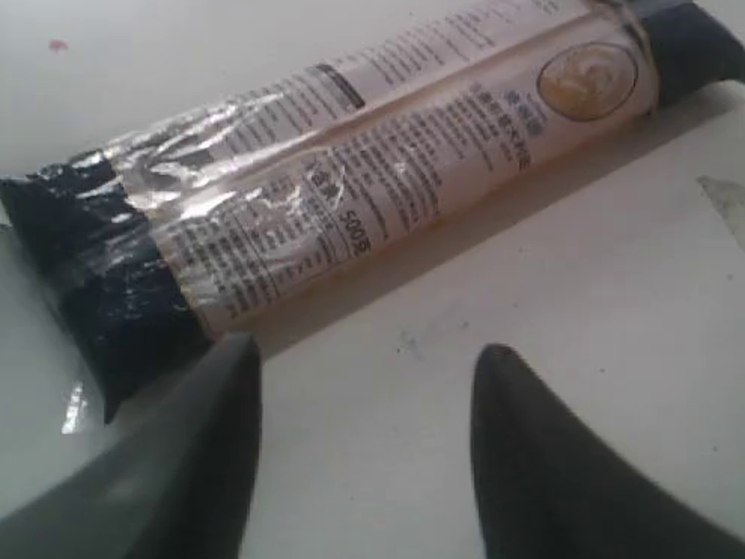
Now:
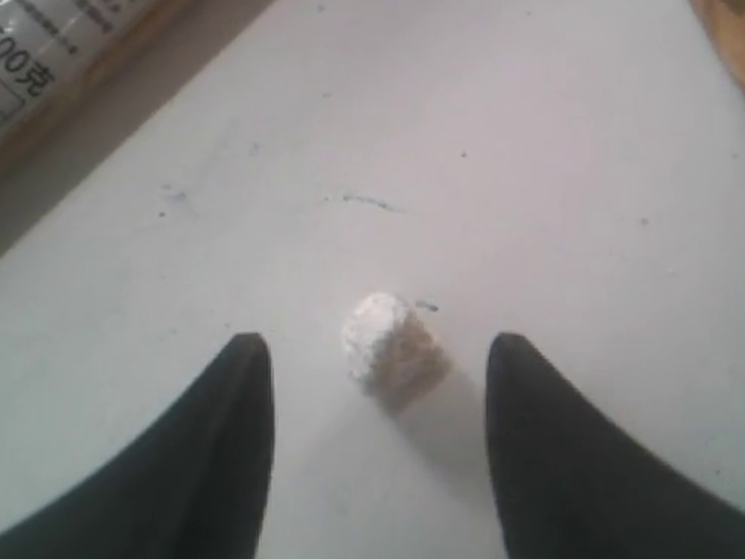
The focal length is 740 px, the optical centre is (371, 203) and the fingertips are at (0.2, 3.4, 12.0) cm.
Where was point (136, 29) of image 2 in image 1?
[419, 233]
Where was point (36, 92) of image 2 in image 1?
[358, 254]
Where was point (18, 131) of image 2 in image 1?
[339, 273]
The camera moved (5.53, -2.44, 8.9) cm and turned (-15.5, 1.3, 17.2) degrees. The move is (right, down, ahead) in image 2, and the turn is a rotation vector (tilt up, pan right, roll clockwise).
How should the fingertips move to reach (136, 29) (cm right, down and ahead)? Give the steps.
In image 1: (419, 233)
Lens distortion: small
Corrected for the turn = (419, 233) rotated by (15.5, -1.3, -17.2) degrees = (380, 19)
Parallax in x = 380 - 136 = 244 px
Pixels from centre = 380 - 371 = 9 px
Depth = (focal length × move right - pixels from centre × move ahead) / parallax = (740 × 5.53 - 9 × 8.9) / 244 = (4092.2 - 80.1) / 244 = 4012.1 / 244 = 16.4 cm
Right of the camera = (x - centre x) × depth / focal length = (136 - 371) × 16.4 / 740 = -5.2 cm
Down from the camera = (y - centre y) × depth / focal length = (29 - 203) × 16.4 / 740 = -3.9 cm
From the fingertips = (right, down, depth) - fingertips = (-5.2, -3.9, 16.4) - (0.2, 3.4, 12.0) = (-5.4, -7.3, 4.4) cm
Between the fingers? no
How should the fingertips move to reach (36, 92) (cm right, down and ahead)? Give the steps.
In image 1: (358, 254)
Lens distortion: small
Corrected for the turn = (358, 254) rotated by (15.5, -1.3, -17.2) degrees = (327, 59)
Parallax in x = 327 - 36 = 291 px
Pixels from centre = 327 - 371 = -44 px
Depth = (focal length × move right - pixels from centre × move ahead) / parallax = (740 × 5.53 - (-44) × 8.9) / 291 = (4092.2 - (-391.6)) / 291 = 4483.8 / 291 = 15.4 cm
Right of the camera = (x - centre x) × depth / focal length = (36 - 371) × 15.4 / 740 = -7.0 cm
Down from the camera = (y - centre y) × depth / focal length = (92 - 203) × 15.4 / 740 = -2.3 cm
From the fingertips = (right, down, depth) - fingertips = (-7.0, -2.3, 15.4) - (0.2, 3.4, 12.0) = (-7.2, -5.7, 3.4) cm
Between the fingers? no
